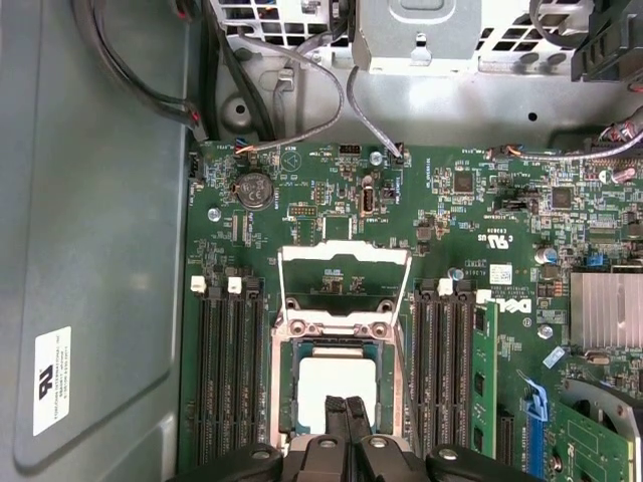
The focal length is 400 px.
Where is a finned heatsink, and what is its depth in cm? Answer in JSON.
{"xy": [605, 309], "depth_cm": 21.8}
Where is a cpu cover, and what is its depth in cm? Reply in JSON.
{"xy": [345, 250], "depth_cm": 17.9}
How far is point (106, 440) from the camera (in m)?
0.157
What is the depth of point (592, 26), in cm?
18.3
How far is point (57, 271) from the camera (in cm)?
12.6
